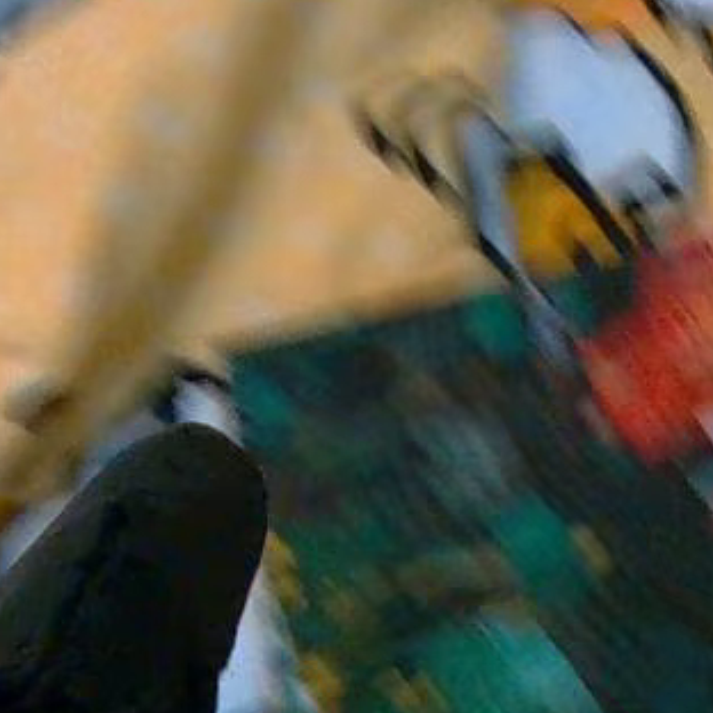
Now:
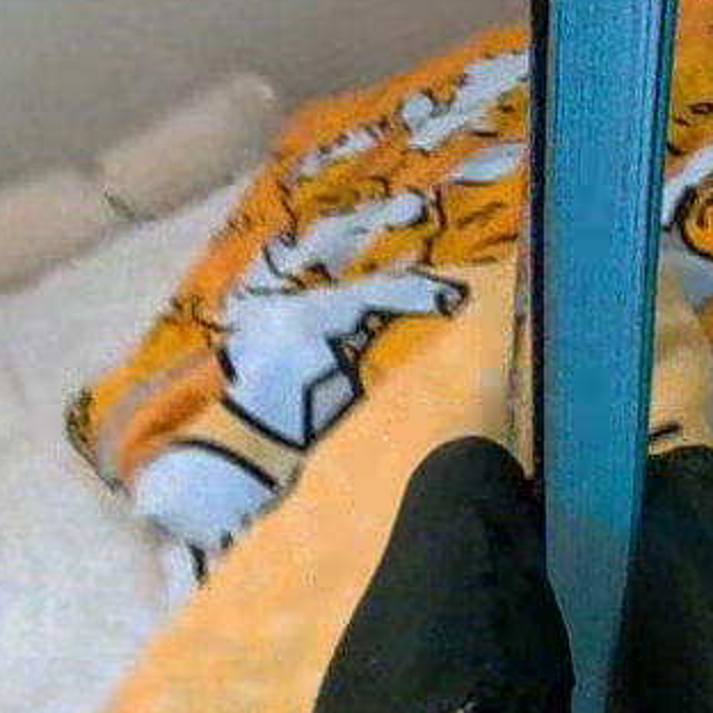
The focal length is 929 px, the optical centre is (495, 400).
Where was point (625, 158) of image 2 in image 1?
moved
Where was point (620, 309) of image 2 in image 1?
moved
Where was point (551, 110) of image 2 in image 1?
moved
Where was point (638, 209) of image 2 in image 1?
moved
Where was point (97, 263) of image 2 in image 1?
out of view
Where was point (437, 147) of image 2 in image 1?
out of view
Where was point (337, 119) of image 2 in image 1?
out of view
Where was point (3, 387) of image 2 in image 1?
out of view
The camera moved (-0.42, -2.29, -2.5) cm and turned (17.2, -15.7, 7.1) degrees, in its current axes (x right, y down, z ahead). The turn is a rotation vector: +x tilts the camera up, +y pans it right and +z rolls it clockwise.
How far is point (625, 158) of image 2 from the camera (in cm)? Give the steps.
In image 1: it moved, so can't triangulate
Depth ~ 7.4 cm
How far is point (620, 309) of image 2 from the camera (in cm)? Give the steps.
In image 1: it moved, so can't triangulate
Depth ~ 7.6 cm
